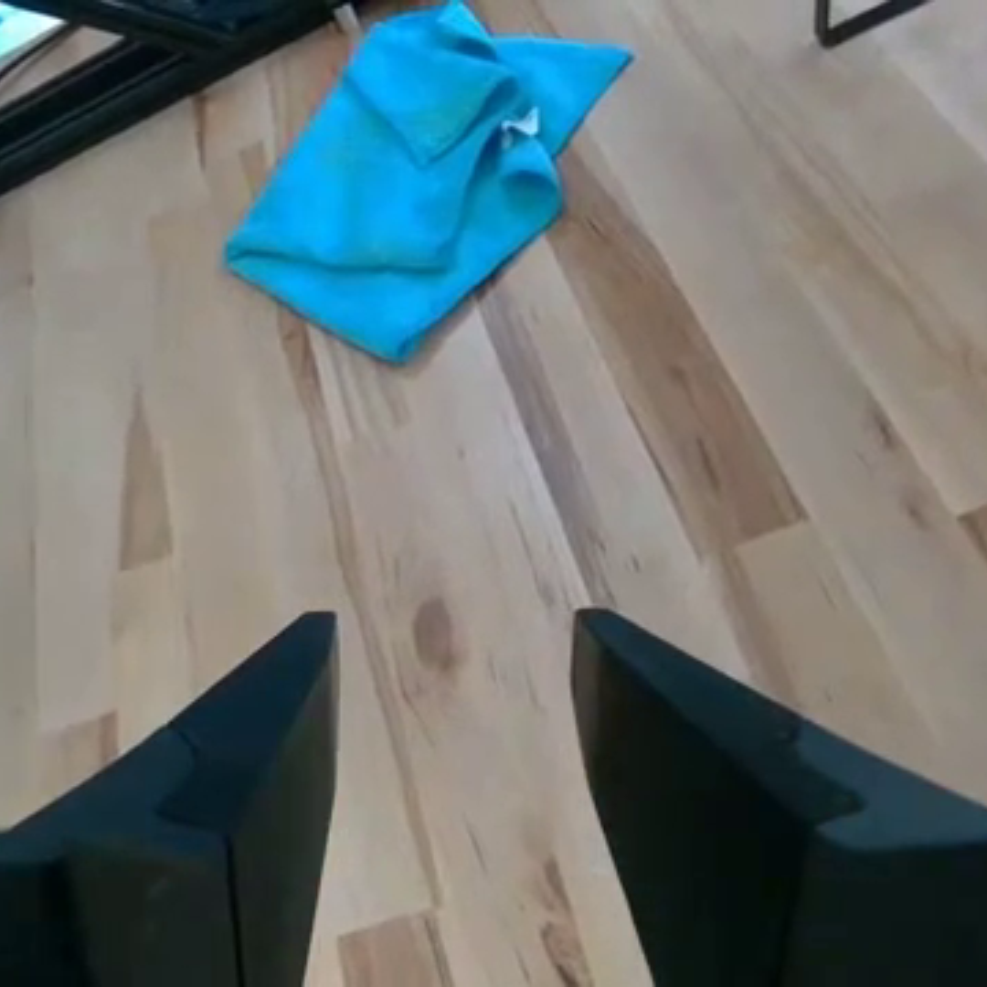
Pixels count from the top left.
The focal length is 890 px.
Prompt: Check whether the blue cloth at [409, 193] sits less than 900mm away from the jaw tips. Return a boolean.
Response: True

